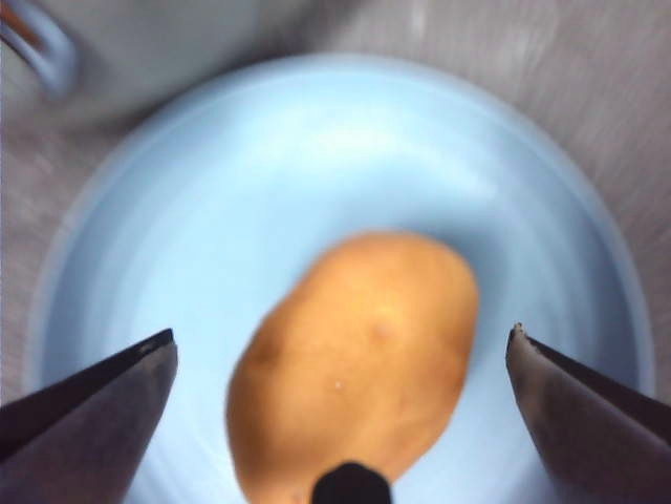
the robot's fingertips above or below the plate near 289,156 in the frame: below
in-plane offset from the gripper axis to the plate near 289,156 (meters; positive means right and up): (-0.021, 0.040)
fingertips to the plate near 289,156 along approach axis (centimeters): 7.2
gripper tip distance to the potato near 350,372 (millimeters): 18
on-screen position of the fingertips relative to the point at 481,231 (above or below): below
